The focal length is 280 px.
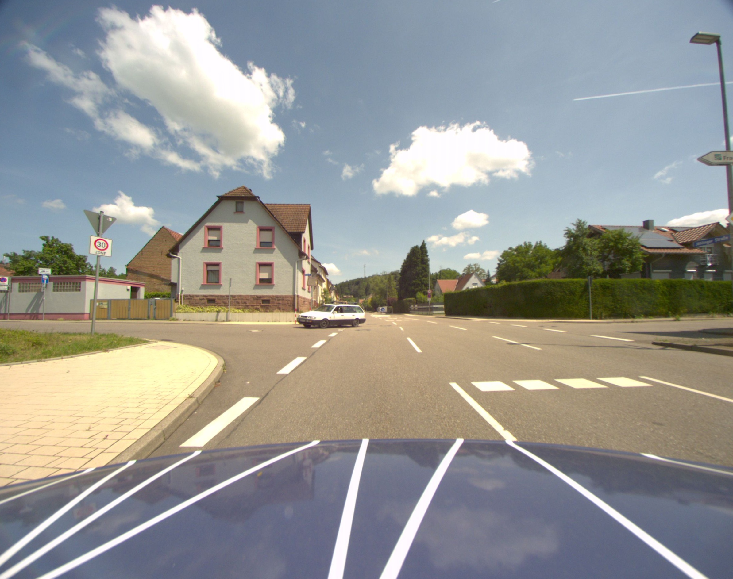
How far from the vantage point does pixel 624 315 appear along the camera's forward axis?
2065 cm

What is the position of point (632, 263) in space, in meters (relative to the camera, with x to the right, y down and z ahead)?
(21.04, -2.05, 22.26)

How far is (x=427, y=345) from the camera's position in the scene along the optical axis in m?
10.7

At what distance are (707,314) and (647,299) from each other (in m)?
5.38

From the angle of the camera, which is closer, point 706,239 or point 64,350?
point 64,350

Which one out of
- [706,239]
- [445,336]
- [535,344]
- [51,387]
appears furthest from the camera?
[706,239]

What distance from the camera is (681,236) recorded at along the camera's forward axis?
26.3 metres

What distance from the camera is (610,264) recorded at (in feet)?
76.2

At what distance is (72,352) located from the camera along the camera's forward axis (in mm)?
7163

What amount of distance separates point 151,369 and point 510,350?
10047 millimetres

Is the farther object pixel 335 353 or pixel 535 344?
pixel 535 344

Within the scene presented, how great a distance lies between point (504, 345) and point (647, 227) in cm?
2996

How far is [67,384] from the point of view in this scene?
16.1 ft

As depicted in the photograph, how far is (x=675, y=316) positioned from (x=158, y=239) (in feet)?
159

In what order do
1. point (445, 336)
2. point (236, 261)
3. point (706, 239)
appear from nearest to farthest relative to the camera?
point (445, 336) < point (236, 261) < point (706, 239)

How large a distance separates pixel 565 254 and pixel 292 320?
2337cm

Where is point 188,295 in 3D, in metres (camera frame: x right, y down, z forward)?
(-13.49, 0.46, 21.07)

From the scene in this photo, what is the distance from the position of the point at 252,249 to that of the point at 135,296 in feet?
41.8

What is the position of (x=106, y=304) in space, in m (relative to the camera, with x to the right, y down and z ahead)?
(-19.24, 1.14, 20.61)

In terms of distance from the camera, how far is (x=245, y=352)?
28.6 feet

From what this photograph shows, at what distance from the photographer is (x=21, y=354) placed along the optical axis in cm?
657

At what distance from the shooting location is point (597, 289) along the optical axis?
67.4 ft

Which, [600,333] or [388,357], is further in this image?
[600,333]
